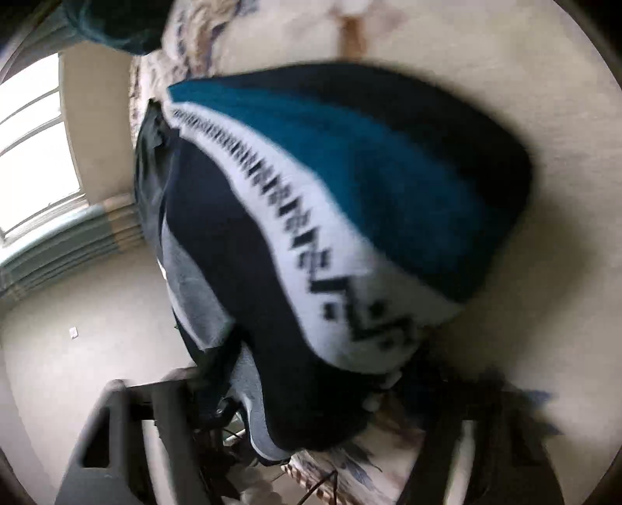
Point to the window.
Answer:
(35, 155)

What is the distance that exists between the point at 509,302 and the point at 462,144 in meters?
0.06

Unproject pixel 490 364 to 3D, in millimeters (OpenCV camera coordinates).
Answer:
(81, 46, 76)

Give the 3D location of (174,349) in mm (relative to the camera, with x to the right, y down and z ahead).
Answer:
(-1227, 792, 1828)

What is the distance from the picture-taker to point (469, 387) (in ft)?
0.28

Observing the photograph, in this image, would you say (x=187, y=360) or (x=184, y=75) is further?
(x=187, y=360)

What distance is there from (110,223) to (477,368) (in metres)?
2.61

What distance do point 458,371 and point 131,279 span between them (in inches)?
103.53

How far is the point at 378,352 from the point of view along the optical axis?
0.254 ft

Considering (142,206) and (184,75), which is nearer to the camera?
(184,75)

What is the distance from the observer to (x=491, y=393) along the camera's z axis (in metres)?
0.08

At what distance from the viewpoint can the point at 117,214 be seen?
1.69 meters

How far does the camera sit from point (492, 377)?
0.08 metres

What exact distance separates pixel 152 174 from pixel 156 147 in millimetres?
69

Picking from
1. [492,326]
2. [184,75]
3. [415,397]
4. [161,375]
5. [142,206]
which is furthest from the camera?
[161,375]

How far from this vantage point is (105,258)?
1.88 m

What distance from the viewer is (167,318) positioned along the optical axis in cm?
195.2

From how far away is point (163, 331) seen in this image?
6.092 ft
